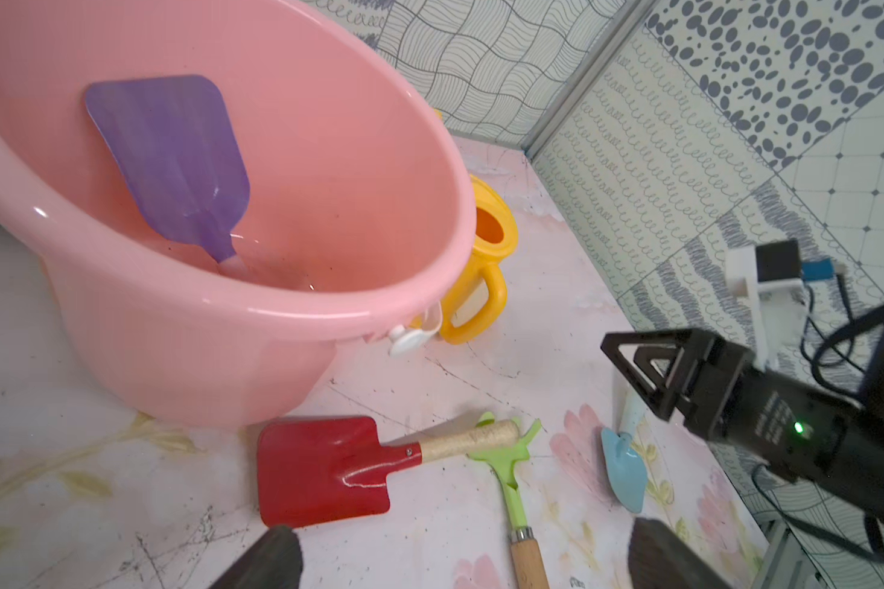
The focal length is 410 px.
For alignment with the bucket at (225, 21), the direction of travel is left.
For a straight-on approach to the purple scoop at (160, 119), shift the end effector 173 mm to the left and 77 mm up.
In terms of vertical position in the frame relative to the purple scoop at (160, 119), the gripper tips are further down.
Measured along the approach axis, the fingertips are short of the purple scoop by 191 mm.
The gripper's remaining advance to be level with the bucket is 215 mm.
